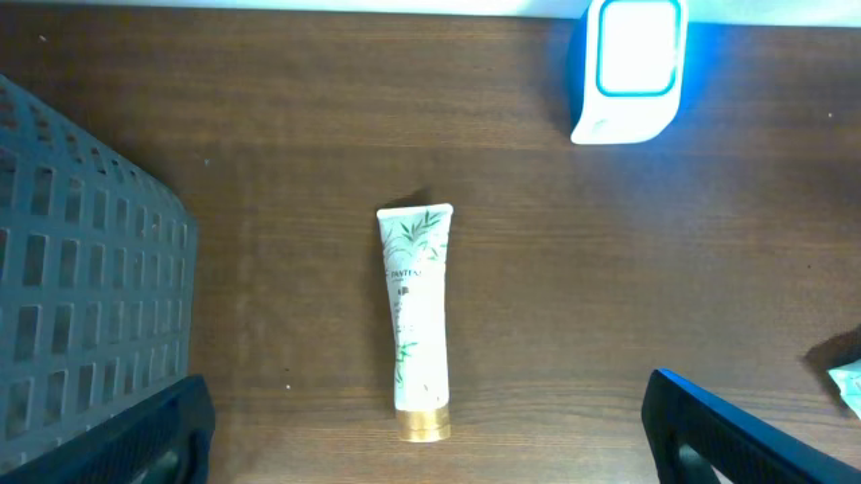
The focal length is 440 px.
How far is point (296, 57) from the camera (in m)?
0.462
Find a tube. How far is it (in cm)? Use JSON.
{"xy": [413, 227], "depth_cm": 41.4}
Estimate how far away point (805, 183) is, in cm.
45.5
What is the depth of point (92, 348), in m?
0.273
